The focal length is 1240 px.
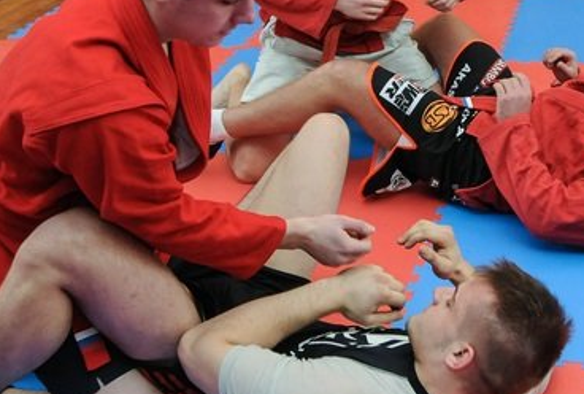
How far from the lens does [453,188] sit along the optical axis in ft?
11.7

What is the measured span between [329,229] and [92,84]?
1.80 feet

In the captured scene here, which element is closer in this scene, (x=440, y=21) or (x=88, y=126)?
(x=88, y=126)

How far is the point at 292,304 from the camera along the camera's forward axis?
2.39 m

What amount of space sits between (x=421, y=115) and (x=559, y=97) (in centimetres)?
40

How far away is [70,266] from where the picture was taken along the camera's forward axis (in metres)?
2.25

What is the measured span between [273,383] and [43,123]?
0.59 m

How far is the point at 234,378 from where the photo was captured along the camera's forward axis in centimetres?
222

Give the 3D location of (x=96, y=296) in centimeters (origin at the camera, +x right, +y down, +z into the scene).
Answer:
(-35, 18, 229)

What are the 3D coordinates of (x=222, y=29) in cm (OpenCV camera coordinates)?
(-12, -30, 221)

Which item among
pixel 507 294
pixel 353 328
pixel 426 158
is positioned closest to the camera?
pixel 507 294

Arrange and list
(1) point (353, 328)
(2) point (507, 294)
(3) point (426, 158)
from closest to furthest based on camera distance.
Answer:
1. (2) point (507, 294)
2. (1) point (353, 328)
3. (3) point (426, 158)

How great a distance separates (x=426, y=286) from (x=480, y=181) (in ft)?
1.60

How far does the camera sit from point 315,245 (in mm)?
2438

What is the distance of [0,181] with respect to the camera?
7.75ft

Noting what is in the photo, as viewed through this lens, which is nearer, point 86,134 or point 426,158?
point 86,134

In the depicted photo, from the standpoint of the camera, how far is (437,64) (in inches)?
163

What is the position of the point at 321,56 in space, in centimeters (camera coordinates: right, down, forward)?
(9, -45, 398)

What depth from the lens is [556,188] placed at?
3203 mm

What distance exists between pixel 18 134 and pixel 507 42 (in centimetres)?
318

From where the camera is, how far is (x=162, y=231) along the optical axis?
2241 millimetres

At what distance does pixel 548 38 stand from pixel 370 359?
3.08m
